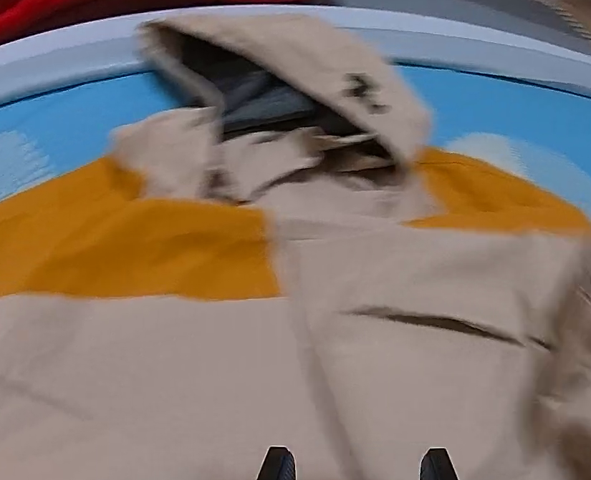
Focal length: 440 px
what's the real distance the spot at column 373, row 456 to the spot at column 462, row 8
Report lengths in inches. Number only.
34.7
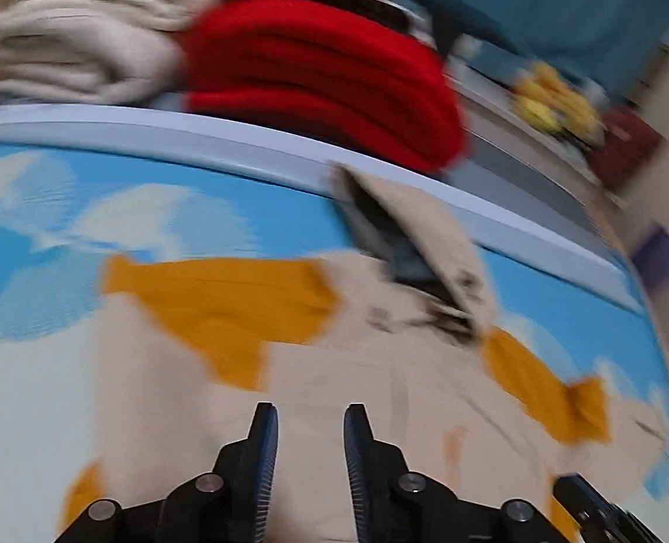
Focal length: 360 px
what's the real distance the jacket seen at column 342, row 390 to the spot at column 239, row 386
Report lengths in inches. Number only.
4.0
